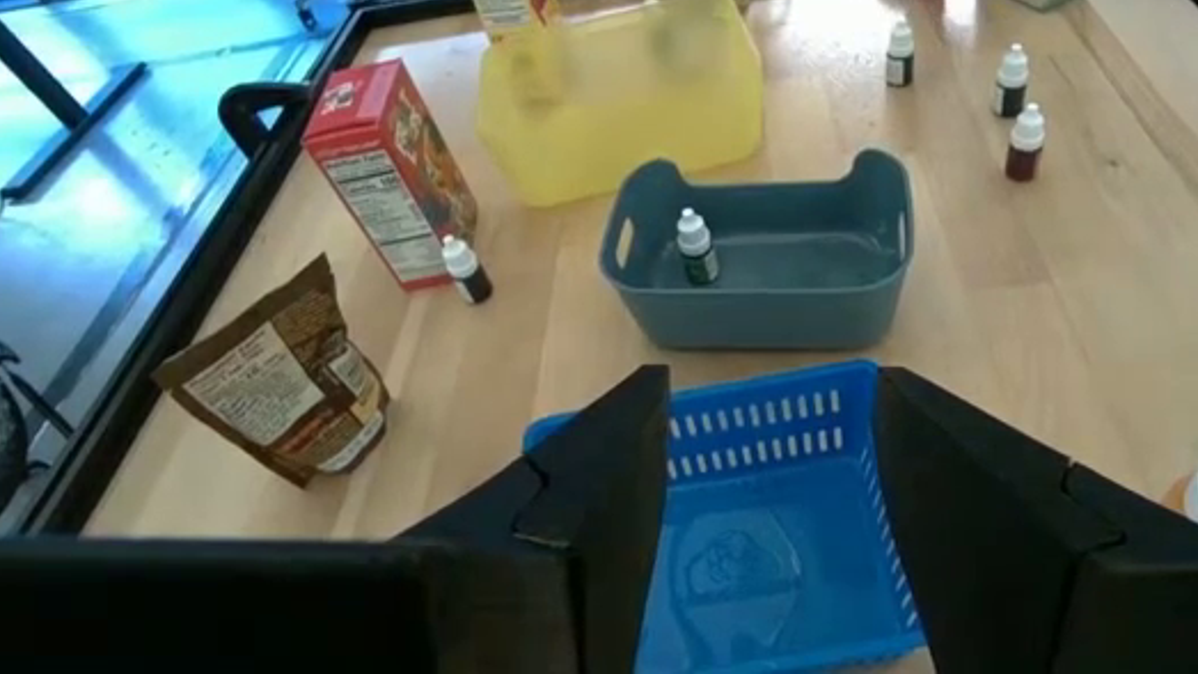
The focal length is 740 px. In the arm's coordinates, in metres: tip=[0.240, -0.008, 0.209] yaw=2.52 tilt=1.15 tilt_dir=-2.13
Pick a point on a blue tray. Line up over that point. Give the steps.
Blue tray: pixel (777, 592)
Going straight down, the gripper lands: below the image
Gap right in the image: about -0.011 m
Gap up in the image: about 0.061 m
Image right, in the arm's axes = (cos(yaw), sin(yaw)) = (cos(2.52), sin(2.52)) = (-0.813, 0.582)
Image up, in the arm's axes = (-sin(yaw), cos(yaw)) = (-0.582, -0.813)
Move = gap right * image right + gap up * image up = -0.011 * (-0.813, 0.582) + 0.061 * (-0.582, -0.813) = (-0.027, -0.056) m
Target = tip + move = (0.240, -0.008) + (-0.027, -0.056) = (0.213, -0.064) m
Length of the move = sqrt((-0.027)^2 + (-0.056)^2) = 0.062 m
Lined up already (within 0.02 m)? 0.062 >= 0.02, so no
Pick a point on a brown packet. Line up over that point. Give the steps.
Brown packet: pixel (273, 379)
Going straight down, the gripper lands: below the image
Gap right in the image: about -0.231 m
Gap up in the image: about 0.142 m
Image right, in the arm's axes = (cos(yaw), sin(yaw)) = (cos(2.52), sin(2.52)) = (-0.813, 0.582)
Image up, in the arm's axes = (-sin(yaw), cos(yaw)) = (-0.582, -0.813)
Move = gap right * image right + gap up * image up = -0.231 * (-0.813, 0.582) + 0.142 * (-0.582, -0.813) = (0.105, -0.250) m
Target = tip + move = (0.240, -0.008) + (0.105, -0.250) = (0.345, -0.258) m
Length of the move = sqrt(0.105^2 + (-0.250)^2) = 0.271 m
Lined up already (within 0.02 m)? 0.271 >= 0.02, so no
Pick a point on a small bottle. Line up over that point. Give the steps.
Small bottle: pixel (473, 283)
Going straight down, the gripper lands: below the image
Gap right in the image: about -0.178 m
Gap up in the image: about 0.247 m
Image right, in the arm's axes = (cos(yaw), sin(yaw)) = (cos(2.52), sin(2.52)) = (-0.813, 0.582)
Image up, in the arm's axes = (-sin(yaw), cos(yaw)) = (-0.582, -0.813)
Move = gap right * image right + gap up * image up = -0.178 * (-0.813, 0.582) + 0.247 * (-0.582, -0.813) = (0.001, -0.304) m
Target = tip + move = (0.240, -0.008) + (0.001, -0.304) = (0.241, -0.312) m
Length of the move = sqrt(0.001^2 + (-0.304)^2) = 0.304 m
Lined up already (within 0.02 m)? 0.304 >= 0.02, so no
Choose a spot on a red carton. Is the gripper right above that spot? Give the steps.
Red carton: pixel (369, 143)
Going straight down, the gripper lands: below the image
Gap right in the image: about -0.204 m
Gap up in the image: about 0.262 m
Image right, in the arm's axes = (cos(yaw), sin(yaw)) = (cos(2.52), sin(2.52)) = (-0.813, 0.582)
Image up, in the arm's axes = (-sin(yaw), cos(yaw)) = (-0.582, -0.813)
Move = gap right * image right + gap up * image up = -0.204 * (-0.813, 0.582) + 0.262 * (-0.582, -0.813) = (0.013, -0.332) m
Target = tip + move = (0.240, -0.008) + (0.013, -0.332) = (0.253, -0.340) m
Length of the move = sqrt(0.013^2 + (-0.332)^2) = 0.332 m
Lined up (within 0.02 m)? 0.332 >= 0.02, so no
